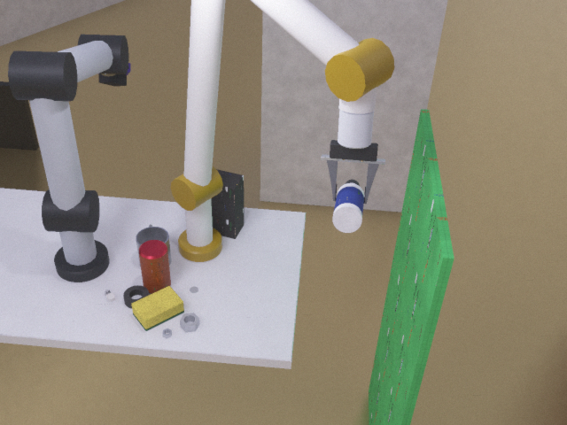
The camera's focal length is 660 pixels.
Quick one: depth of the can near (154, 265)? Tell me briefly.
Answer:
Maybe 152 cm.
Quick one: depth of the bottle near (348, 207)? Tell me briefly.
Answer:
Maybe 119 cm.
Quick one: depth of the sponge near (158, 308)? Tell me briefly.
Answer:
Maybe 150 cm.
Quick one: depth of point (149, 321)? Tell me briefly.
Answer:
Maybe 148 cm.
Quick one: depth of point (364, 46)? Tell me briefly.
Answer:
Maybe 114 cm.
Quick one: depth of point (151, 249)? Tell me briefly.
Answer:
Maybe 152 cm.
Would point (190, 135) be more than 60 cm from the camera in this shot? Write 1 for yes and 0 for no.
Answer:
1
Is it more than 600 cm from the camera to point (536, 345)? Write 1 for yes and 0 for no.
Answer:
0
